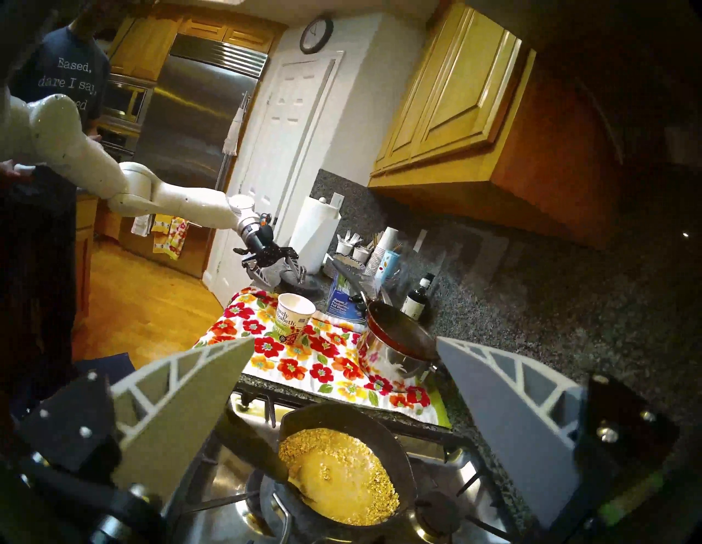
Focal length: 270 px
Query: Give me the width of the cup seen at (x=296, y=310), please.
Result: 0.073 meters
